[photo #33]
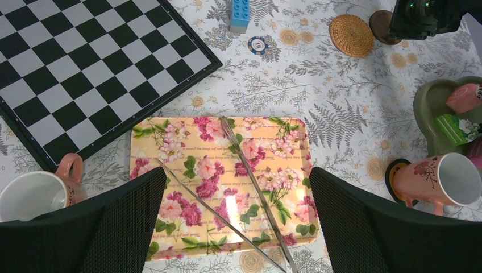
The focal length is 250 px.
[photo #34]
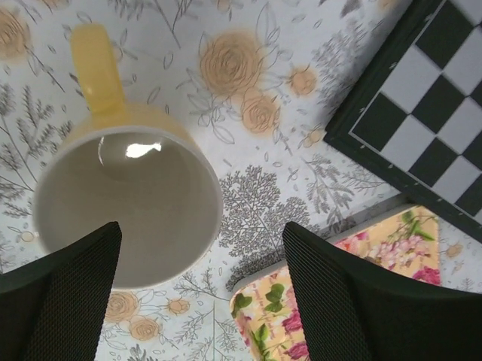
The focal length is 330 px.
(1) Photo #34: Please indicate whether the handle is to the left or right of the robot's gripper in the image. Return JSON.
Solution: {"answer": "left"}
